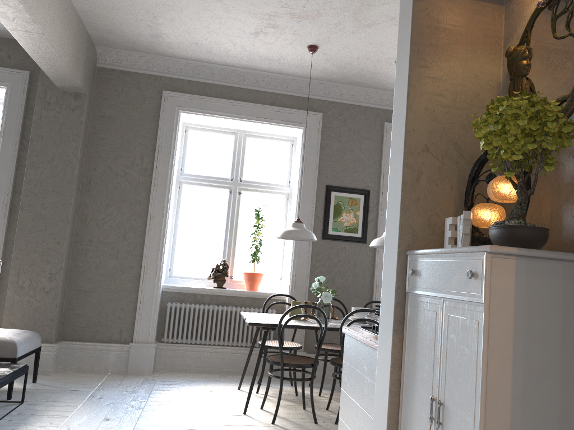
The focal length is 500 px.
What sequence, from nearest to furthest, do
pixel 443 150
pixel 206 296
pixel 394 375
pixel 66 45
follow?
pixel 394 375 < pixel 443 150 < pixel 66 45 < pixel 206 296

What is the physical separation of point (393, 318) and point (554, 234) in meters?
0.72

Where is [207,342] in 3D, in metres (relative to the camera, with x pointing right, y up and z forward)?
(-1.08, -1.37, 5.31)

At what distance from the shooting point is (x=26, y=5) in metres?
3.34

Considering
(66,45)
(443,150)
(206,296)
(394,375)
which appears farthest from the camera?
(206,296)

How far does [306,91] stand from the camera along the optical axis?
5.66m

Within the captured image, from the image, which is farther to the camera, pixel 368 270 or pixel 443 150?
pixel 368 270

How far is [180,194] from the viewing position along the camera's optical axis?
18.6ft

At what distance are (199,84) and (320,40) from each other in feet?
5.17

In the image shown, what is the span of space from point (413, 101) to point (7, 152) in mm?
4450

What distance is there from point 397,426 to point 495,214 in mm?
964

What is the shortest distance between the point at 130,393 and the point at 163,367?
1.00 meters

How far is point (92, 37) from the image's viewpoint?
493cm

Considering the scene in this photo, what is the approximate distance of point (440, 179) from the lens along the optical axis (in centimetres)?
221

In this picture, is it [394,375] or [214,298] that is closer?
[394,375]

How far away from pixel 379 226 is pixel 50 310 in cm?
350

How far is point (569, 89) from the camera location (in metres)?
1.84

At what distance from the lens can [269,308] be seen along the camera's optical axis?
5.14 m

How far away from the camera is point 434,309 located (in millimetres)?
1840

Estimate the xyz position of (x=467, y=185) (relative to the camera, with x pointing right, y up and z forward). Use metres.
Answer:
(0.69, 0.13, 2.17)

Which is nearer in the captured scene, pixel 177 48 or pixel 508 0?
pixel 508 0

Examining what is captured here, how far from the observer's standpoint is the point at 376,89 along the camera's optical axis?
566cm

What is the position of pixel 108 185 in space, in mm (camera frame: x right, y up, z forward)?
(-2079, 312, 5162)
